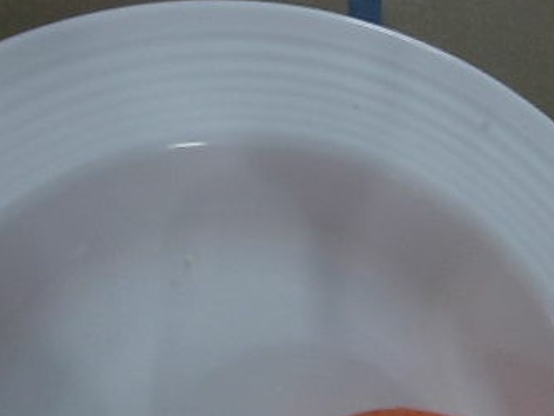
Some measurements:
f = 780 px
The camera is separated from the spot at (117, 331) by 0.177 m.
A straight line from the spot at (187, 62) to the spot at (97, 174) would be 0.031 m long.
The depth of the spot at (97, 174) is 0.170 m.
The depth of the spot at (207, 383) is 0.178 m.
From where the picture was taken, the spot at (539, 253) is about 0.174 m away.
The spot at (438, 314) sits 0.183 m from the camera.
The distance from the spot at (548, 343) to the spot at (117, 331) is 0.097 m.
